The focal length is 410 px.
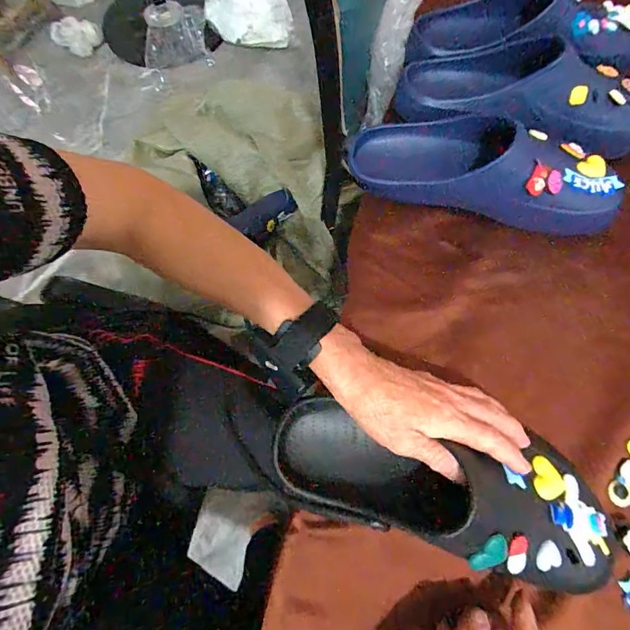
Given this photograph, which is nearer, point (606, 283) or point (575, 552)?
point (575, 552)

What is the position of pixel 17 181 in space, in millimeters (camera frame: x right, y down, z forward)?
(-157, -73, 214)

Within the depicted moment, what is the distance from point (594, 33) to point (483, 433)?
51.4 centimetres

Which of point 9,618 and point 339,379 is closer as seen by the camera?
point 9,618

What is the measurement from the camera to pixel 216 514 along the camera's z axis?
3.014ft

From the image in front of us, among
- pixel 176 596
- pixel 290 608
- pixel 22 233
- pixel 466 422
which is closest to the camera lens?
pixel 22 233

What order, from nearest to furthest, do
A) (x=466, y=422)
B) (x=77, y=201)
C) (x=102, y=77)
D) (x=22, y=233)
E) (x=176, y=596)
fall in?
1. (x=22, y=233)
2. (x=77, y=201)
3. (x=466, y=422)
4. (x=176, y=596)
5. (x=102, y=77)

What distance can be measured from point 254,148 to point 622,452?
919 millimetres

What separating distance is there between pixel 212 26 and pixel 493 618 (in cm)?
154.5

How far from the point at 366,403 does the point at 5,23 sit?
1.766 meters

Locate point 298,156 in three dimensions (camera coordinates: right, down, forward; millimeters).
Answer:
(-38, -413, 1006)

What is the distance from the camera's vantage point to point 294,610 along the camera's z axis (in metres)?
0.367

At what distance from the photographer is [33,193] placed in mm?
221

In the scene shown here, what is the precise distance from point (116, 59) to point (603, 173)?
1524mm

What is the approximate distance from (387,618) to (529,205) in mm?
413

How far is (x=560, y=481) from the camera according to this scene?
1.113 feet

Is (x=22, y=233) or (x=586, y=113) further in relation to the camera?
(x=586, y=113)

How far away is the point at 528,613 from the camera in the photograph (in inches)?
12.60

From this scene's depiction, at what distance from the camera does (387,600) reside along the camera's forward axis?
364mm

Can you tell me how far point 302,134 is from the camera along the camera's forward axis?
1014 millimetres

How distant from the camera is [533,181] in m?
0.391

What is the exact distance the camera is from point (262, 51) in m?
1.322

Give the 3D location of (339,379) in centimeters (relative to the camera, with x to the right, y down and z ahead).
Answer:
(1.9, 4.6, 31.6)
